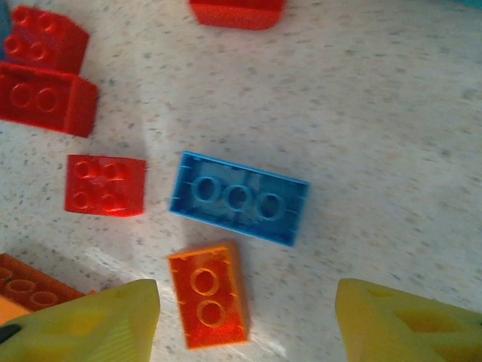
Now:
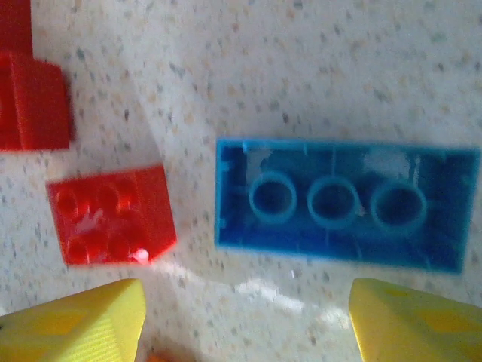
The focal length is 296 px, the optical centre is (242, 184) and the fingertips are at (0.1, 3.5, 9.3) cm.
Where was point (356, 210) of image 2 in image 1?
[247, 202]
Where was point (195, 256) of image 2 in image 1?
[153, 224]
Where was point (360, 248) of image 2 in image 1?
[246, 226]
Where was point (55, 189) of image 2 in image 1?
[75, 159]
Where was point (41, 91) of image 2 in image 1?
[82, 99]
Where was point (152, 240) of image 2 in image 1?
[130, 205]
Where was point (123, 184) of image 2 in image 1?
[120, 165]
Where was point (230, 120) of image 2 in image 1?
[195, 144]
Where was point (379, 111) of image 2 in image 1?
[278, 158]
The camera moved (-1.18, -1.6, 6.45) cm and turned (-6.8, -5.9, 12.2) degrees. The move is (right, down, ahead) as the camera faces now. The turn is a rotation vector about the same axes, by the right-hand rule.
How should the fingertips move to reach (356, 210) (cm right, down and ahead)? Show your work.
Match in image 1: (247, 202)
Lens distortion: small
Corrected for the turn = (247, 202) rotated by (6.8, 5.9, -12.2) degrees = (277, 162)
Disparity in x = 277 - 356 = -79 px
Pixels from centre = 277 - 242 = 35 px
Depth = (focal length · move right - pixels from centre · move ahead) / disparity = (296 · (-1.18) - 35 · 6.45) / (-79) = (-349.28 - 225.75) / (-79) = -575.03 / (-79) = 7.3 cm
Right of the camera = (x - centre x) · depth / focal length = (356 - 242) · 7.3 / 296 = 2.8 cm
Down from the camera = (y - centre y) · depth / focal length = (210 - 184) · 7.3 / 296 = 0.6 cm
Offset = (right, down, depth) - fingertips = (2.8, 0.6, 7.3) - (0.1, 3.5, 9.3) = (2.7, -2.9, -2.0) cm
Between the fingers? no
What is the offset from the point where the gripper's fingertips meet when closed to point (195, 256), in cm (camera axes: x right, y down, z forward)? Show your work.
Match in image 1: (153, 224)
Lens distortion: small
Corrected for the turn = (153, 224) rotated by (6.8, 5.9, -12.2) degrees = (192, 202)
Disparity in y = 202 - 256 = -54 px
Pixels from centre = 202 - 184 = 18 px
Depth = (focal length · move down - pixels from centre · move ahead) / disparity = (296 · (-1.6) - 18 · 6.45) / (-54) = (-473.6 - 116.1) / (-54) = -589.7 / (-54) = 10.9 cm
Right of the camera = (x - centre x) · depth / focal length = (195 - 242) · 10.9 / 296 = -1.7 cm
Down from the camera = (y - centre y) · depth / focal length = (256 - 184) · 10.9 / 296 = 2.7 cm
Offset = (right, down, depth) - fingertips = (-1.7, 2.7, 10.9) - (0.1, 3.5, 9.3) = (-1.8, -0.8, 1.6) cm
Between the fingers? no
